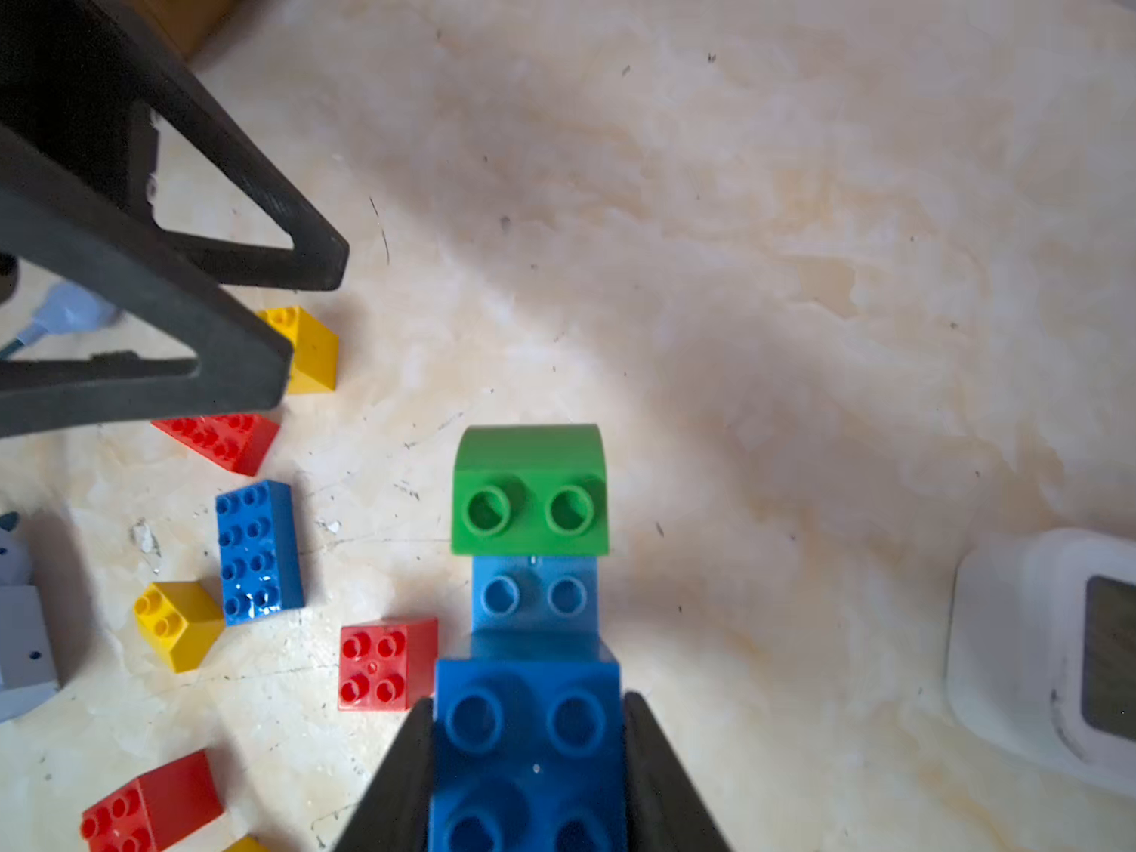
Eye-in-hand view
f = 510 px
To centre the blue brick at 252,511 in the photo, should the blue brick at 252,511 be slid left or right, as seen from the camera?
Right.

Wedging a spacer between the green end brick at 529,480 and the blue brick at 252,511, should it be placed just right or left of the green end brick at 529,480 in the image?
Left.

To drag the small red brick at 388,649 toward the middle of the image, which side of it do you hold, right or left?
Right.

When a scanner sweeps this picture from top to bottom, does it reach the green end brick at 529,480 earlier than the small red brick at 388,649?
Yes.

If the small red brick at 388,649 were nudged away from the picture's centre line, which way would it travel, right or left?
Left.

Were both items moved onto the same ray from the camera without changing their distances, which would be the occluded one, the small red brick at 388,649 or the green end brick at 529,480?
The small red brick.

